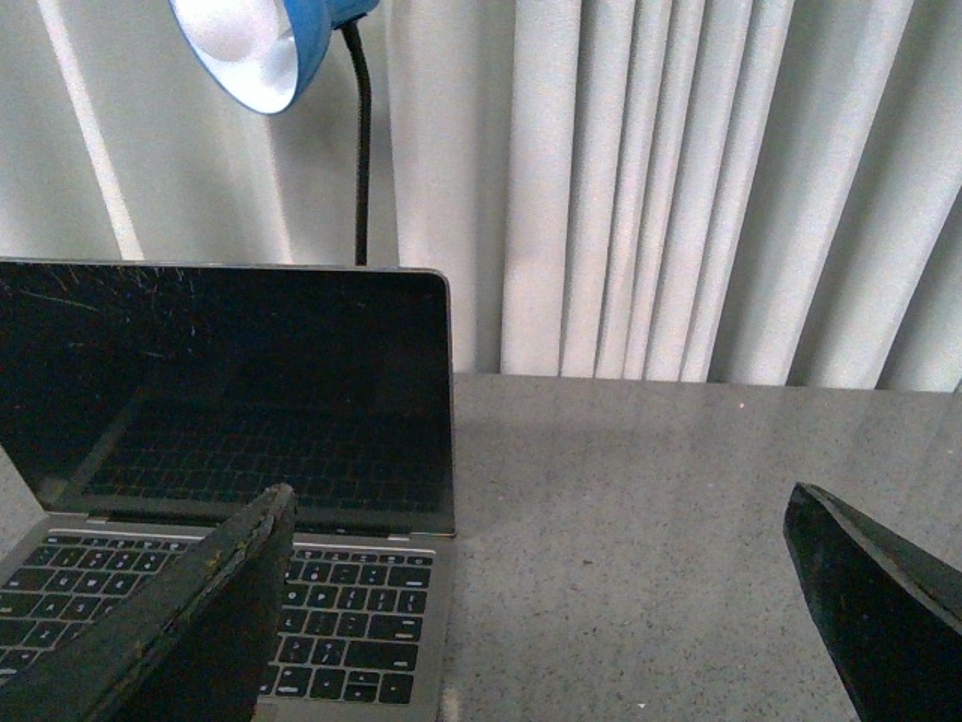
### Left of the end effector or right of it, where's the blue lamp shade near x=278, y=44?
left

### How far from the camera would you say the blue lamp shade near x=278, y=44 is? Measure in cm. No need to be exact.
~36cm

